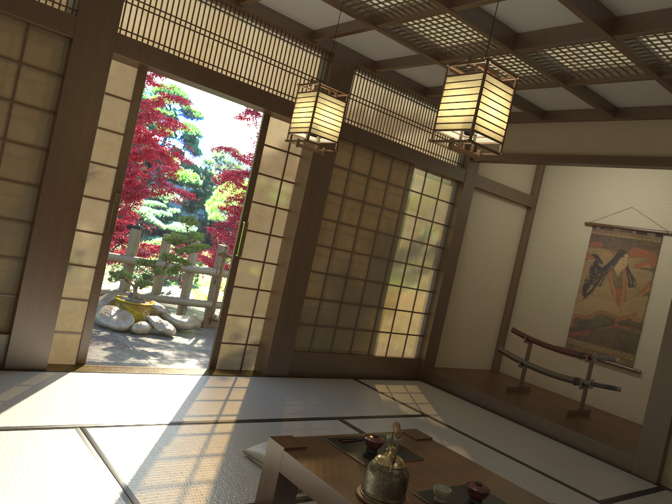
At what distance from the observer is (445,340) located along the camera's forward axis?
21.9 feet

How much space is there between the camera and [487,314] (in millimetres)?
7113

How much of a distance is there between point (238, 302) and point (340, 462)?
2.70 m

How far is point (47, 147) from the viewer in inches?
152

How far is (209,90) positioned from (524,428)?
3.99 m

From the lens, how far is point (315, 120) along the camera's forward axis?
3312 millimetres

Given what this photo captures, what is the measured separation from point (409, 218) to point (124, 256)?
3402 millimetres

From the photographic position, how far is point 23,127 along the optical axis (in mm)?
3777

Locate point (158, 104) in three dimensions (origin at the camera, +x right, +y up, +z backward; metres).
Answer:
(-2.06, 1.72, -6.76)

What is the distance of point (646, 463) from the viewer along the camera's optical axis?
4538 mm

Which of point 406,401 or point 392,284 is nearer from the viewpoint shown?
point 406,401

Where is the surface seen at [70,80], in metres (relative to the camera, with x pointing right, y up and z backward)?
(-1.74, 1.13, -3.82)

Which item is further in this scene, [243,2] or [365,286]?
[365,286]

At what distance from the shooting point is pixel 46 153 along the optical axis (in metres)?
3.87

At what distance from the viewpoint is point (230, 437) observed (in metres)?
3.51

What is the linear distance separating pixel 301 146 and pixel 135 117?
5.27ft

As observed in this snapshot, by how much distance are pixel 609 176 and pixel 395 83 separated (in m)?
2.85

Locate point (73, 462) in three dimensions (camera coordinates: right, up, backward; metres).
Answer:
(-1.24, -1.00, -2.76)

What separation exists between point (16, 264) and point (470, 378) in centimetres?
460

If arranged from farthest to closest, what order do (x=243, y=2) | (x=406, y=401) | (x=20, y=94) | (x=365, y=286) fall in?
(x=365, y=286), (x=406, y=401), (x=243, y=2), (x=20, y=94)

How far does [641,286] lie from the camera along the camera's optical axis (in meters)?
6.13

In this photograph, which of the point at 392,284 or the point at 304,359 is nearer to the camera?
the point at 304,359

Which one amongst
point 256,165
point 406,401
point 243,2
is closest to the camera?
point 243,2
